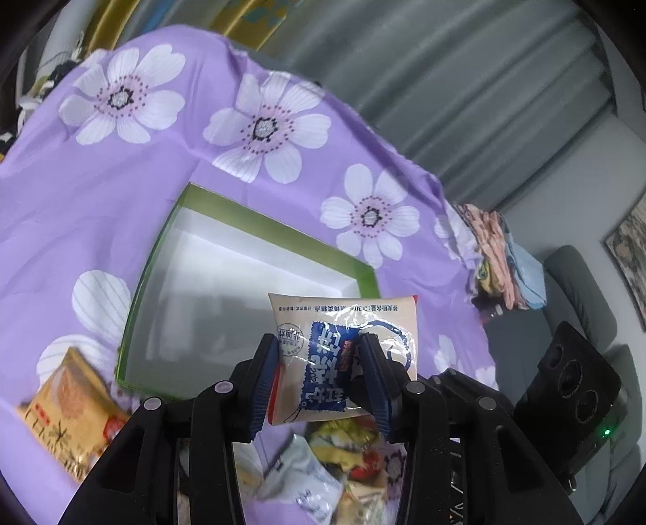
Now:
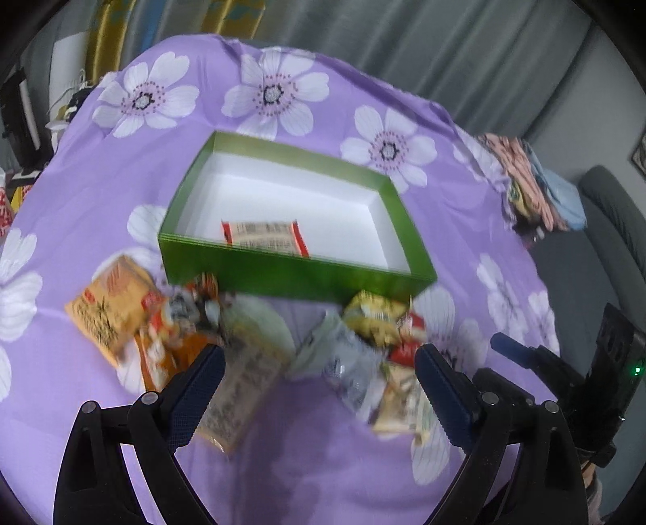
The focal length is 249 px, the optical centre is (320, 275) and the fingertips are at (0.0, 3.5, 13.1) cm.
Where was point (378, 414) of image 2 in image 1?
[336, 517]
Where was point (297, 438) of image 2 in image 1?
out of view
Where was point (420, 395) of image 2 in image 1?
[376, 506]
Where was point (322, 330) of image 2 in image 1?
[291, 456]
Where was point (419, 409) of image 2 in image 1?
[373, 515]
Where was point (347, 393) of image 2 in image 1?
[314, 513]
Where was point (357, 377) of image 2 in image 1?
[323, 502]
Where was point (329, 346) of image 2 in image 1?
[299, 478]
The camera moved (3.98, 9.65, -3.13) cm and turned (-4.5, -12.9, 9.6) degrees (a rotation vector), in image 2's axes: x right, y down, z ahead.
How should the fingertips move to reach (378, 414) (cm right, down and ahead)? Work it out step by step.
Same point in image 1: (336, 517)
Lens distortion: too large to triangulate
Depth ~ 19.7 cm
Right of the camera ~ 5.3 cm
Down from the camera ~ 12.6 cm
From the fingertips = (right, down, depth) - fingertips = (5.3, 12.6, 19.7) - (0.0, 3.5, 13.1) = (5.3, 9.1, 6.6) cm
Is that point where the fingertips would close? no
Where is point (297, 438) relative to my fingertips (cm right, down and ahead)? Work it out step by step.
Same point in image 1: out of view, so can't triangulate
Depth ~ 17.0 cm
Right of the camera ~ -1.9 cm
Down from the camera ~ 13.1 cm
From the fingertips = (right, down, depth) - fingertips = (-1.9, 13.1, 17.0) - (0.0, 3.5, 13.1) = (-1.9, 9.6, 3.9) cm
Is that point where the fingertips would close? no
